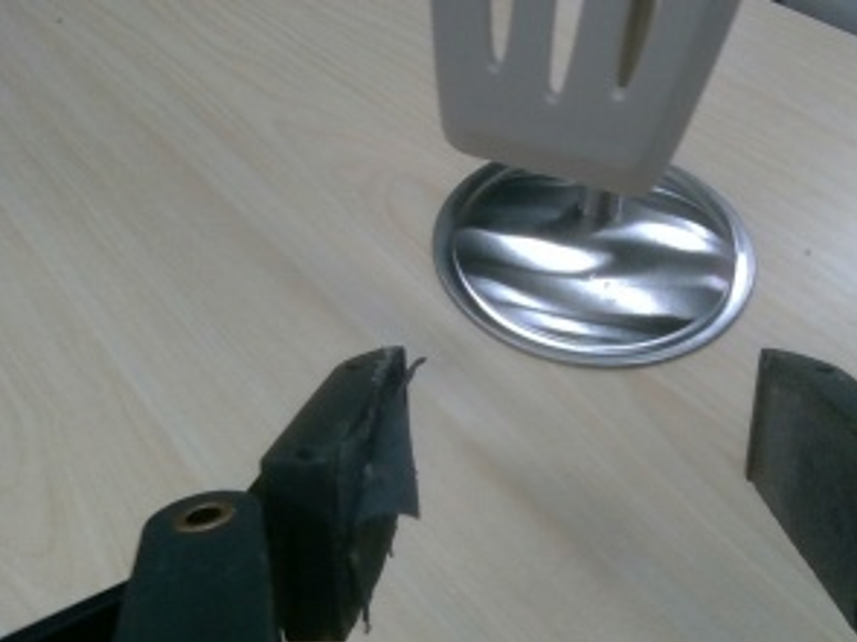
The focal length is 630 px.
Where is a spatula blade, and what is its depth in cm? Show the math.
Pixel: (582, 79)
Edge pixels: (440, 97), (698, 97)
Span in pixels = 698 - 440 = 258 px
Real span ≈ 6.8 cm
Depth = focal length · real span / span in pixels = 630 · 6.8 / 258 = 16.6 cm
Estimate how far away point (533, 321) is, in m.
0.264
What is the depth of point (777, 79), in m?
0.398
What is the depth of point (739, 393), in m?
0.250
